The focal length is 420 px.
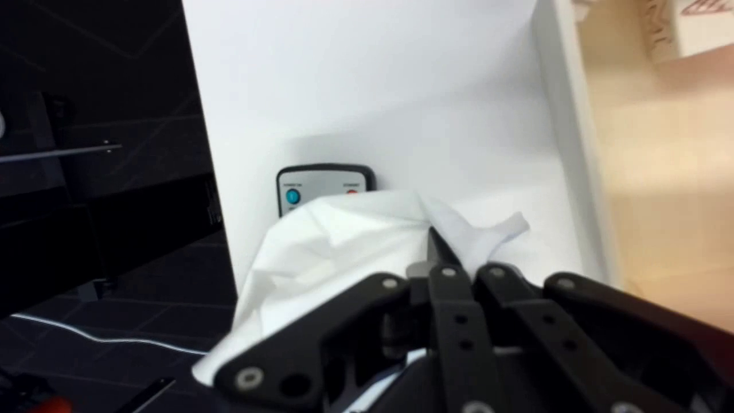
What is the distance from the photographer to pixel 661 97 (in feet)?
0.595

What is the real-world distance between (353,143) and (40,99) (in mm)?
1405

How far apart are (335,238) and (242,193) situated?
8.6 centimetres

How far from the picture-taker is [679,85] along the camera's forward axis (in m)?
0.179

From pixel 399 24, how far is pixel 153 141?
1155mm

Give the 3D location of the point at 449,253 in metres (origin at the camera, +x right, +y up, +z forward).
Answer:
(0.027, -0.016, 0.143)

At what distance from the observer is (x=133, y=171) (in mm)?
1218

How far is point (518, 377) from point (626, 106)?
15.0 centimetres

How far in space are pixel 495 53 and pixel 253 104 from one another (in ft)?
0.420

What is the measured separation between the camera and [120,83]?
3.825ft

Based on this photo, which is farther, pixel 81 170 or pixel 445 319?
pixel 81 170

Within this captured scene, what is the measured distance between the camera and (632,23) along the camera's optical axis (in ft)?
0.585

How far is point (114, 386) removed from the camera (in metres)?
1.421

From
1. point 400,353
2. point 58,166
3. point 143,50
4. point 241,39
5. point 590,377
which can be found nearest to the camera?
point 590,377

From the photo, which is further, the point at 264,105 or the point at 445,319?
the point at 264,105

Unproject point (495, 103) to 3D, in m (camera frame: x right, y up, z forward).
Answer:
(0.059, 0.049, 0.200)

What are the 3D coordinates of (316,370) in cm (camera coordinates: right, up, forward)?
(-1.1, -3.5, 8.9)

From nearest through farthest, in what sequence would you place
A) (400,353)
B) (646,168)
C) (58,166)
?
(400,353) < (646,168) < (58,166)

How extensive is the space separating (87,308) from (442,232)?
1572mm

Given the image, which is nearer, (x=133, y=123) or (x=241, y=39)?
(x=241, y=39)

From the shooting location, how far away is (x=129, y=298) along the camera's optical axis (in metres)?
1.311

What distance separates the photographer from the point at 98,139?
1.229 m

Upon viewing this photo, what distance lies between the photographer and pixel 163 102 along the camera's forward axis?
1138mm
